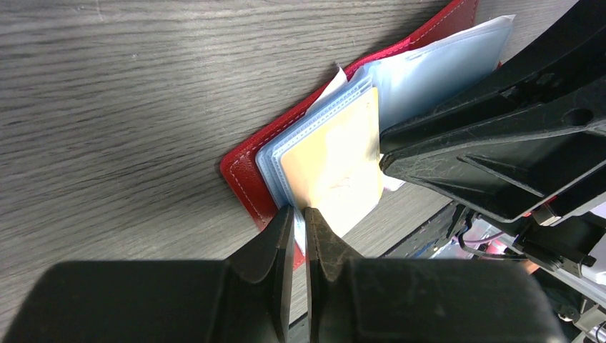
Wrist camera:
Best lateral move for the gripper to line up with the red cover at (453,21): right.
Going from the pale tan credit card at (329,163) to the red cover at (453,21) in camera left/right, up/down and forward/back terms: 3 inches to the right, 3 inches up and 1 inch forward.
